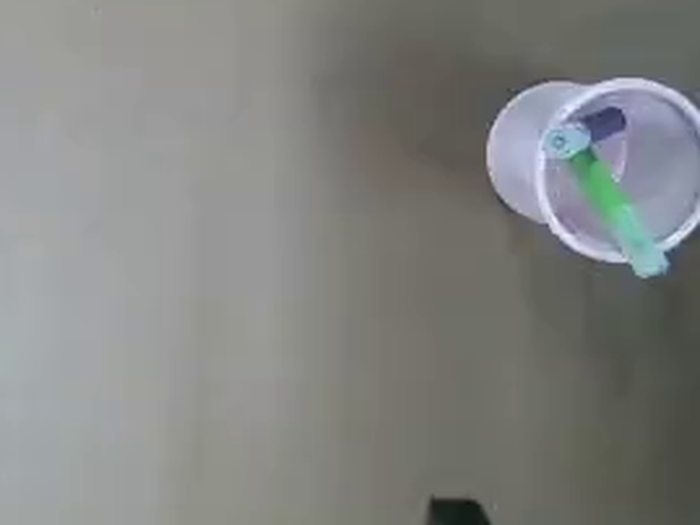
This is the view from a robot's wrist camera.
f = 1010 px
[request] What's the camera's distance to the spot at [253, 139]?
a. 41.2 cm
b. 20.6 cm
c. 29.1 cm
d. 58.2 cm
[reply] d
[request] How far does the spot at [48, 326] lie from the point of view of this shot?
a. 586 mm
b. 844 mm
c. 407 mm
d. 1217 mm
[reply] a
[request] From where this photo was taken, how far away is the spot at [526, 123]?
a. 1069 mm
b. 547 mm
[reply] b
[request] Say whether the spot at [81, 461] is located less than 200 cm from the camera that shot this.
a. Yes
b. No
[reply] a
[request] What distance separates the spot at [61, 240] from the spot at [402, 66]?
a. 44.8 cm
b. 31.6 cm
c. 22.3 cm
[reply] c
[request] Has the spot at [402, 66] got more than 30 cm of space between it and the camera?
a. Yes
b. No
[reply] a
